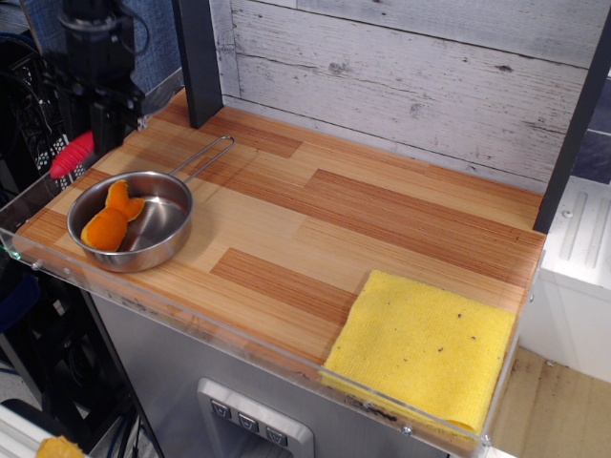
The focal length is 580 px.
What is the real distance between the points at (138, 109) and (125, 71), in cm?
4.3
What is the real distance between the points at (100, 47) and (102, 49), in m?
0.003
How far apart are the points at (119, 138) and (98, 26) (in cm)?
10.2
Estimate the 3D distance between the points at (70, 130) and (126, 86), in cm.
7.3
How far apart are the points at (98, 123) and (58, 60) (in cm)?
6.2
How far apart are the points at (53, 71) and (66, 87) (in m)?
0.027
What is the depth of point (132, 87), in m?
0.456
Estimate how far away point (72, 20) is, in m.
0.423
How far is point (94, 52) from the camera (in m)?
0.434
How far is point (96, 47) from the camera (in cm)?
43.4
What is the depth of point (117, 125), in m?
0.489
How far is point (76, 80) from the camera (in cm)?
45.3
